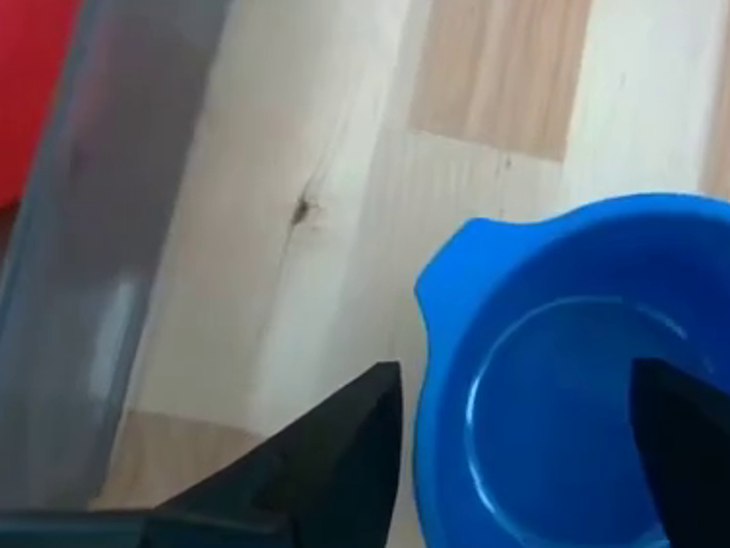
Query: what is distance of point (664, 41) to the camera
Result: 146 mm
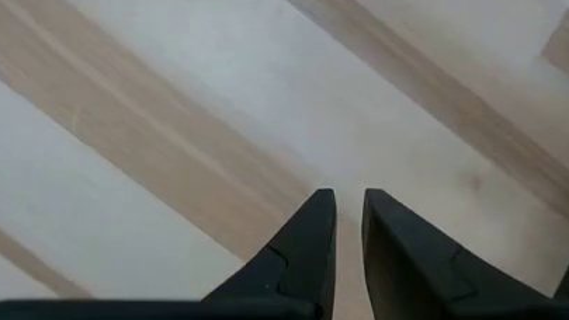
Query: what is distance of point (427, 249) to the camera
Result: 73 mm
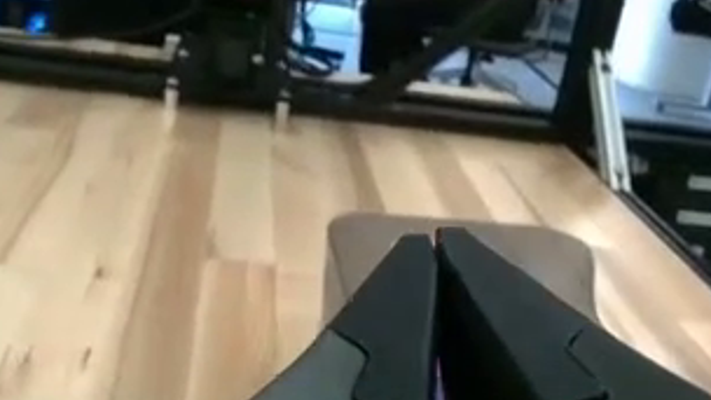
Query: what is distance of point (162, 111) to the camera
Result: 705 mm
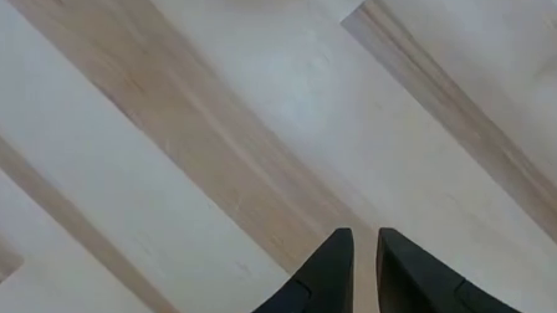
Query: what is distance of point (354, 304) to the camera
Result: 155 mm
